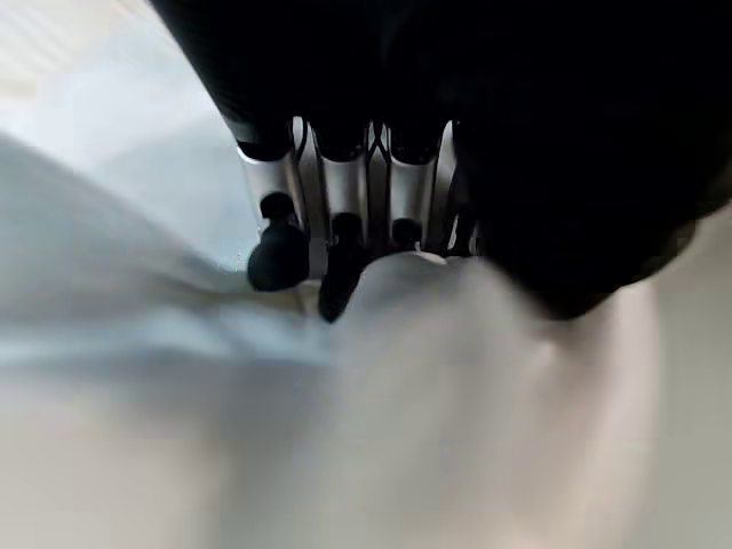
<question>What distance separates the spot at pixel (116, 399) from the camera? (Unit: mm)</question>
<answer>Around 125 mm.</answer>
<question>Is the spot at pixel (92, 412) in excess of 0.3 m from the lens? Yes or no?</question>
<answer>no</answer>
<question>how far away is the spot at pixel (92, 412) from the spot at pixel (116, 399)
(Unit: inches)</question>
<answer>Approximately 0.3 in.</answer>
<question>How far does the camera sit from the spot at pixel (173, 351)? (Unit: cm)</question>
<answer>Estimated at 13.4 cm.</answer>
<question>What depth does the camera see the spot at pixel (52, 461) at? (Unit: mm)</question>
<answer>Depth: 112 mm.</answer>
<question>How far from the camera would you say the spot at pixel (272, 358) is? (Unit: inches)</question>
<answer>Its depth is about 5.1 in.</answer>
